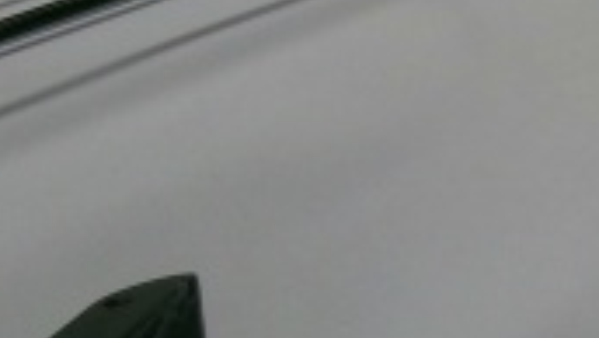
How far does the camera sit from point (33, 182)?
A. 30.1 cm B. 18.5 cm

B

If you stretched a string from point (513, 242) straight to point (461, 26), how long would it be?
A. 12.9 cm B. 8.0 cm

B

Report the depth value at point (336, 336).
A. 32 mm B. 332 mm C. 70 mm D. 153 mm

D

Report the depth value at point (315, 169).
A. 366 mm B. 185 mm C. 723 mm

B

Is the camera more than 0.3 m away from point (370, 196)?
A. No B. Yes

A

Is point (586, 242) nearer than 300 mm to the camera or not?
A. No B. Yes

B

